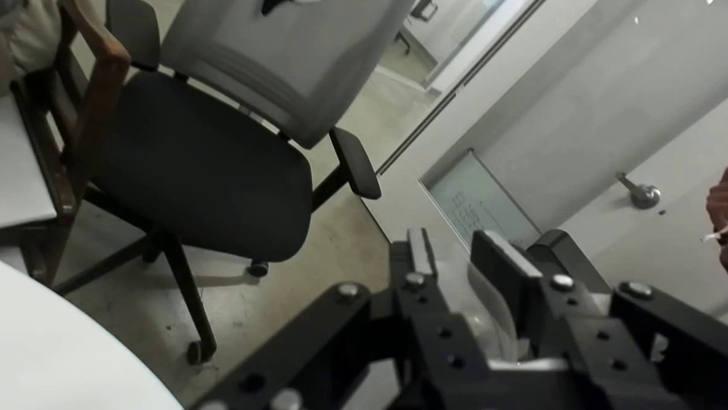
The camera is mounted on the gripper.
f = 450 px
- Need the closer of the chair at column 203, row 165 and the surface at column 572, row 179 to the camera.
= chair at column 203, row 165
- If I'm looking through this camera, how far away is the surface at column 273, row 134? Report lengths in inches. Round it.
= 51
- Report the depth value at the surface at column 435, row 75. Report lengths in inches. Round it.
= 176
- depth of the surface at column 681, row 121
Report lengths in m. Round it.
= 1.75
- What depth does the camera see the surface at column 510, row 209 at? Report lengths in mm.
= 2184
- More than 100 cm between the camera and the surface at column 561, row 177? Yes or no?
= yes
